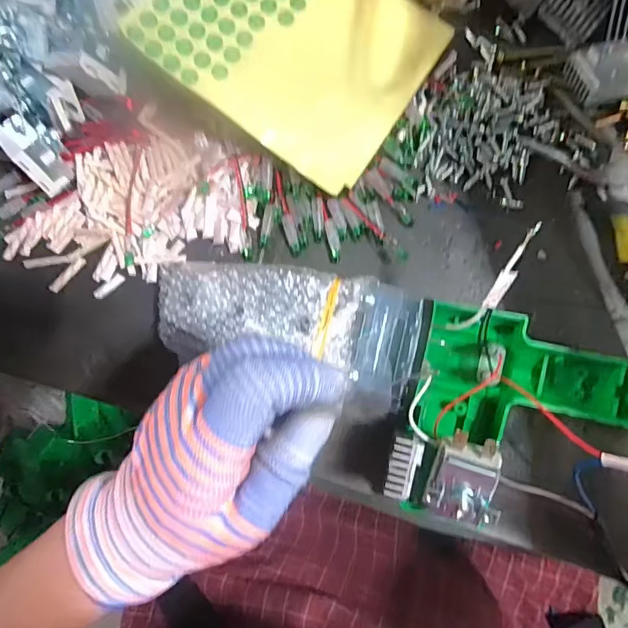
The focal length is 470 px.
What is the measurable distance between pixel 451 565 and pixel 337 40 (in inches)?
14.31

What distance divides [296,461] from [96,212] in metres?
0.219

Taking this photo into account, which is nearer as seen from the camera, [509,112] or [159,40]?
[159,40]

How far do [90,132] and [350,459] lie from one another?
27.2 cm

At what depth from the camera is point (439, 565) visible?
1.149 feet

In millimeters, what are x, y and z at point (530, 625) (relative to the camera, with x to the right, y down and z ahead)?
(174, 252, 386)

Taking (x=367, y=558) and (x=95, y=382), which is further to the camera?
(x=367, y=558)

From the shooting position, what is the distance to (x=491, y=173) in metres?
0.296

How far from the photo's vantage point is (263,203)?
0.297m

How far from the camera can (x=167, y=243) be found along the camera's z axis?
0.998ft

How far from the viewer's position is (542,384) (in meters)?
0.266

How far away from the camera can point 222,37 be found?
0.889 ft

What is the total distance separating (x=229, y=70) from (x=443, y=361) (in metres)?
0.209

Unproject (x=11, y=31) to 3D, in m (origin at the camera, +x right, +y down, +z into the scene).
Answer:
(-0.174, -0.163, 0.268)

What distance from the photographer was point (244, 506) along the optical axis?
18.3 centimetres

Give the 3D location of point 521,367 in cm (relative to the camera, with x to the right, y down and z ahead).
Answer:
(11.6, 3.0, 27.2)

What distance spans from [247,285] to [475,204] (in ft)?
0.486

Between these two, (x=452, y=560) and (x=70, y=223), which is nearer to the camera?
(x=70, y=223)

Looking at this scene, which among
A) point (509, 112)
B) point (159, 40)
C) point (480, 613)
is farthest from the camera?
point (480, 613)

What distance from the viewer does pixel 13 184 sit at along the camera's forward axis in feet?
1.026

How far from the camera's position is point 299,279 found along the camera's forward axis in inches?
10.93

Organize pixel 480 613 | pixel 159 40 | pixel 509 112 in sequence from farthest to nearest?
pixel 480 613, pixel 509 112, pixel 159 40

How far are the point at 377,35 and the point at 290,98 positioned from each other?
64 mm
